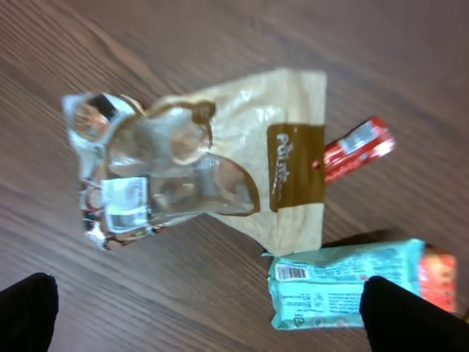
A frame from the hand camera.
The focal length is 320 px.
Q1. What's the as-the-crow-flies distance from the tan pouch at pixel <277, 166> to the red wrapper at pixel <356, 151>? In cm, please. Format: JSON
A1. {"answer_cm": 8.0}

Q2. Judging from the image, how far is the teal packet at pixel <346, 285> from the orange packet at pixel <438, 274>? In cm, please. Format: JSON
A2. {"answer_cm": 8.3}

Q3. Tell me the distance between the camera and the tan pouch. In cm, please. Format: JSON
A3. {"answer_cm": 25.1}

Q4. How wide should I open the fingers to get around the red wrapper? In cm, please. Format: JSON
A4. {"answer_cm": 3.1}

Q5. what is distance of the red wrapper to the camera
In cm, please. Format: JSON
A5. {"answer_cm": 27.8}

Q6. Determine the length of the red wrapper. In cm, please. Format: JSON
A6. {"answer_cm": 6.3}

